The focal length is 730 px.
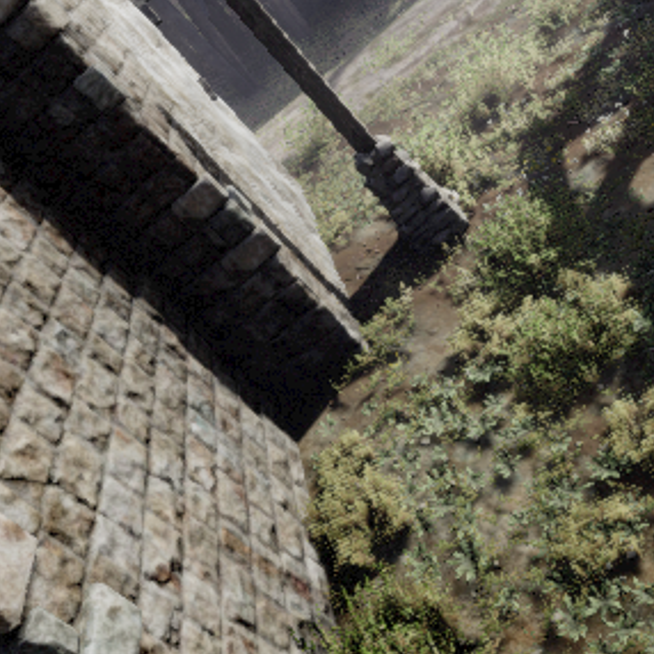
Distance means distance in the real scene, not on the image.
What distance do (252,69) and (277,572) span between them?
2075 centimetres

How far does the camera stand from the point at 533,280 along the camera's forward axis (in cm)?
898

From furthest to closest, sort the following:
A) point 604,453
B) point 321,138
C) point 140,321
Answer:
point 321,138, point 140,321, point 604,453

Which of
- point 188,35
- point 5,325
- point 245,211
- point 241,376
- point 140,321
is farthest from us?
point 188,35

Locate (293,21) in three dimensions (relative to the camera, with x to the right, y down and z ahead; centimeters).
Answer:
(-107, -950, 2178)

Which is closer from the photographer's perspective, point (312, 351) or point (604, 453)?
point (604, 453)

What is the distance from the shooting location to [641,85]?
9999 mm

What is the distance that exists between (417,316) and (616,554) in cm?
411

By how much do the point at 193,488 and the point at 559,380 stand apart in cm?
362

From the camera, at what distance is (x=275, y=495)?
297 inches

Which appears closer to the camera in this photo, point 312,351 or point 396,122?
point 312,351

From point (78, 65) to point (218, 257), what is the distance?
2.59 meters

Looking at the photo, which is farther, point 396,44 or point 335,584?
point 396,44

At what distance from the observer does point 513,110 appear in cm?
1171

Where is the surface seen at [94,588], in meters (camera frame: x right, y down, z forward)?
(-1.40, 1.54, 4.44)

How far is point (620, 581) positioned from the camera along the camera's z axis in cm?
595

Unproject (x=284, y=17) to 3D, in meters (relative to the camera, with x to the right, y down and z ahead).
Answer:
(-1.35, -9.62, 21.71)

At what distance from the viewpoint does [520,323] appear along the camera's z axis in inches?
327

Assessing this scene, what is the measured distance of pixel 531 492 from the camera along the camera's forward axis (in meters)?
6.92

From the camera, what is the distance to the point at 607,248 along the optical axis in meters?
8.31

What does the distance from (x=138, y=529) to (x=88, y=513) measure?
1.58ft

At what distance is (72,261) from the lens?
6987 millimetres

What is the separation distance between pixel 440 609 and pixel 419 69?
11.5 m
